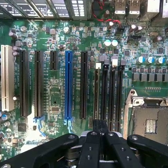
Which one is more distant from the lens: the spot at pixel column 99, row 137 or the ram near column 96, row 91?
The ram near column 96, row 91
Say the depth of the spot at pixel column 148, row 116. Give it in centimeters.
18.7 cm
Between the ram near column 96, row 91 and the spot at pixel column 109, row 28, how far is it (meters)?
0.085 m
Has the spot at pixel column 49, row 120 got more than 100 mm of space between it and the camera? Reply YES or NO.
YES
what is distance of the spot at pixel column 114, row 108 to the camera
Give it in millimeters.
187 mm
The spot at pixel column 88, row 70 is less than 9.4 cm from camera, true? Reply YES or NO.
NO
